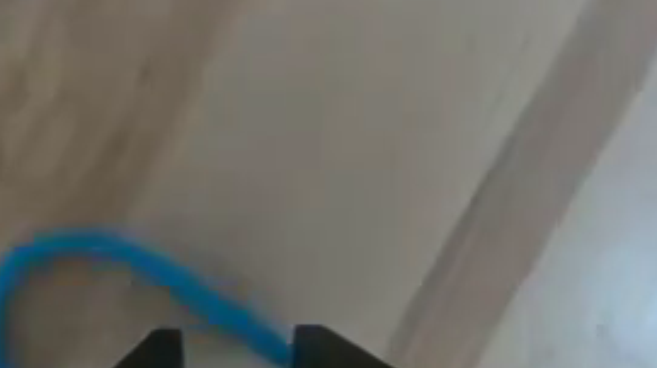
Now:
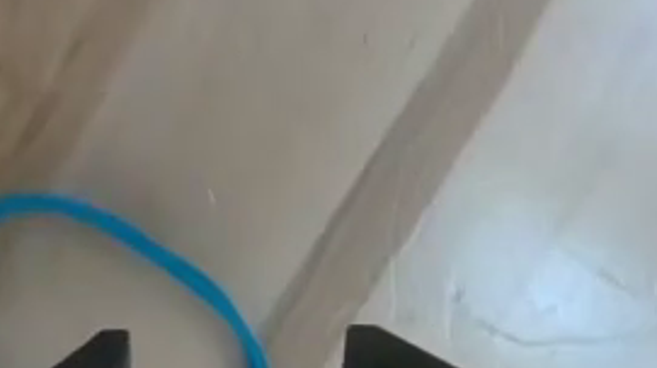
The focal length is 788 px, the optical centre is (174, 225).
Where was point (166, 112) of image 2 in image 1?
[248, 136]
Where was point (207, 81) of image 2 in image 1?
[292, 99]
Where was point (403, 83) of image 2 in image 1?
[518, 90]
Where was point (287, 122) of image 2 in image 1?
[385, 140]
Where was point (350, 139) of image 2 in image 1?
[459, 156]
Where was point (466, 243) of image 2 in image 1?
[605, 269]
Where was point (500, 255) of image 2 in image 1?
[648, 282]
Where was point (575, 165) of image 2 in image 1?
out of view
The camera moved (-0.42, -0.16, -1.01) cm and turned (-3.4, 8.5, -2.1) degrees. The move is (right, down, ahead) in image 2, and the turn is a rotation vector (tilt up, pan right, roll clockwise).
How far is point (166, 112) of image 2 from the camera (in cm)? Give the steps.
Match in image 1: (248, 136)
Lens distortion: small
With the camera's turn undone = (248, 136) rotated by (3.4, -8.5, 2.1) degrees = (135, 89)
Disparity in x = 135 − 166 = -31 px
Pixels from centre = 135 − 174 = -39 px
Depth = (focal length × move right − pixels from centre × move ahead) / disparity = (788 × (-0.42) − (-39) × (-1.01)) / (-31) = (-330.96 − 39.39) / (-31) = -370.35 / (-31) = 11.9 cm
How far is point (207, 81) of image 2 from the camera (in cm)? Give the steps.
Match in image 1: (292, 99)
Lens distortion: small
With the camera's turn undone = (292, 99) rotated by (3.4, -8.5, 2.1) degrees = (180, 54)
Disparity in x = 180 − 207 = -27 px
Pixels from centre = 180 − 174 = 6 px
Depth = (focal length × move right − pixels from centre × move ahead) / disparity = (788 × (-0.42) − 6 × (-1.01)) / (-27) = (-330.96 − (-6.06)) / (-27) = -324.9 / (-27) = 12.0 cm
